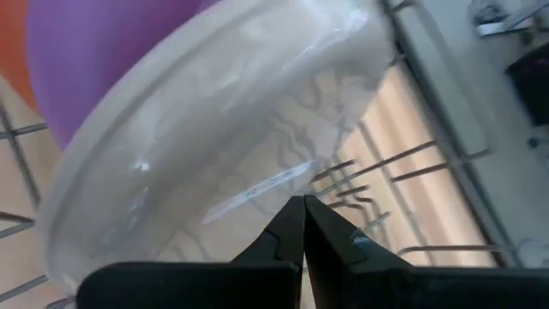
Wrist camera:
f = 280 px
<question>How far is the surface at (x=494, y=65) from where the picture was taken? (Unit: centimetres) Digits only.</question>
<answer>195</answer>
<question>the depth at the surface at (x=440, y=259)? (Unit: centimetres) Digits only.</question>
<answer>31</answer>
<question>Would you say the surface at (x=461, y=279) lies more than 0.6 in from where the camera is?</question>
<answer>yes</answer>
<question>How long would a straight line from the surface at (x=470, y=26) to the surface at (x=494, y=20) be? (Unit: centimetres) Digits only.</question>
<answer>27</answer>
